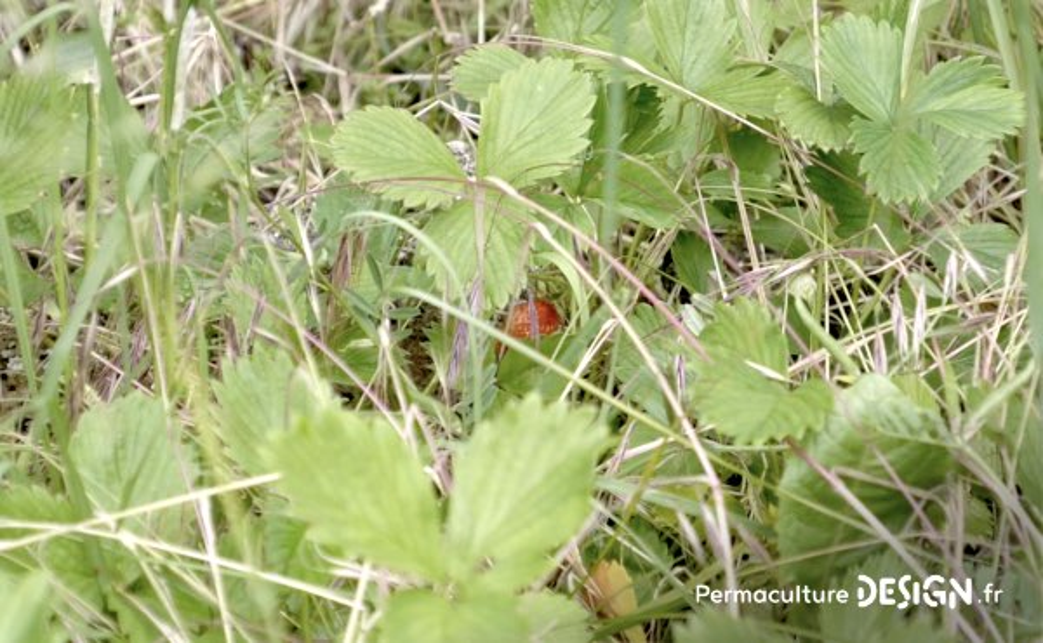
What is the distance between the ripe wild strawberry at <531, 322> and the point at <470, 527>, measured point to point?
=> 138 mm
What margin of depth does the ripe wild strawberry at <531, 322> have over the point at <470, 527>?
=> 132 mm
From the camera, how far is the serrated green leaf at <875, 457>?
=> 414 mm
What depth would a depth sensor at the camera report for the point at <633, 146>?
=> 524 mm
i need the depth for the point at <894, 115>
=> 496 mm
